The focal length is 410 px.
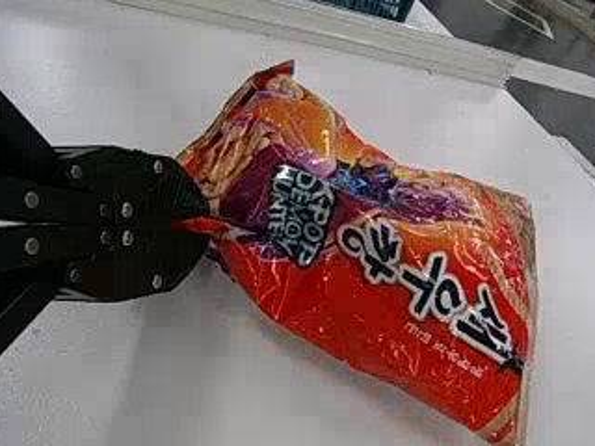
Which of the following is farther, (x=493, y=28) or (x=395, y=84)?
(x=493, y=28)

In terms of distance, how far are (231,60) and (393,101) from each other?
169 millimetres

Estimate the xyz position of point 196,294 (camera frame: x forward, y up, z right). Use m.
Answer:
(0.205, -0.035, -0.049)

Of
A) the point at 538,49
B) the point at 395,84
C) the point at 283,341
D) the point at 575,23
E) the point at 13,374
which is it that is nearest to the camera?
the point at 13,374

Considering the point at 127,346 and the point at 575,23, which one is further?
the point at 575,23

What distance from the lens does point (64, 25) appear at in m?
0.338

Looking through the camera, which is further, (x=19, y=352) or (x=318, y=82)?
(x=318, y=82)

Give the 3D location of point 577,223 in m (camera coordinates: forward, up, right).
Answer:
(0.357, -0.001, 0.264)

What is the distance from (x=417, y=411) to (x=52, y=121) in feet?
0.880

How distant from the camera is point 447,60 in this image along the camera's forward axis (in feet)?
1.682

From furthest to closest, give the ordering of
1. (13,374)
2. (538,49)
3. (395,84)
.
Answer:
1. (538,49)
2. (395,84)
3. (13,374)

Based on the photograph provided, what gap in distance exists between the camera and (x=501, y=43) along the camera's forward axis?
148.55 inches

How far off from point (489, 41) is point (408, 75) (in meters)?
3.930

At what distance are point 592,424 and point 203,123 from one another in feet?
1.024

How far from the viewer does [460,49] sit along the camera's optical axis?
0.507 m

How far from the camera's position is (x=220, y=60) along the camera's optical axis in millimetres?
373

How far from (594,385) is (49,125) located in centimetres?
36.9

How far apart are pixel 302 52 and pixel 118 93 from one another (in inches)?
8.32

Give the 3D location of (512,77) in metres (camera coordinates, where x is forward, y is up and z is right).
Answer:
(3.171, 1.209, 1.774)

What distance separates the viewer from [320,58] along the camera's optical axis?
43.9cm

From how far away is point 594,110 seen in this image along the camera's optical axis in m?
3.234

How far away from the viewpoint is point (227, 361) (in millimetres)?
186

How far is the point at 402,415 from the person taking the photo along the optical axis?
18.8cm
